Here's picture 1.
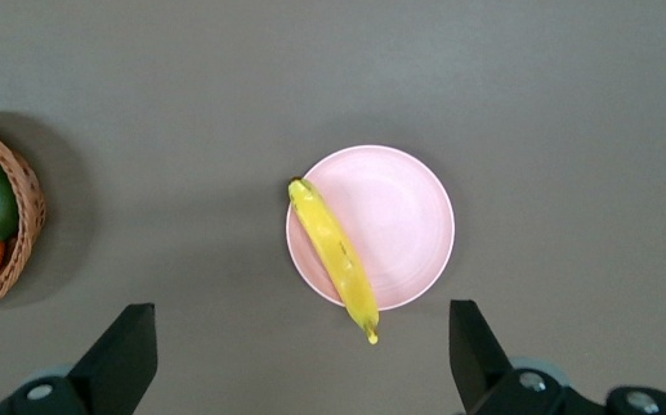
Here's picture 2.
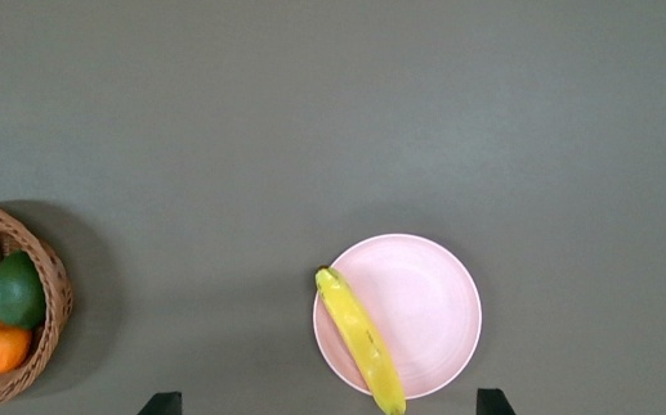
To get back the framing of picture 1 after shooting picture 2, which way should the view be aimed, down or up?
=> down
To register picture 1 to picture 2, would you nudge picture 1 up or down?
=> down
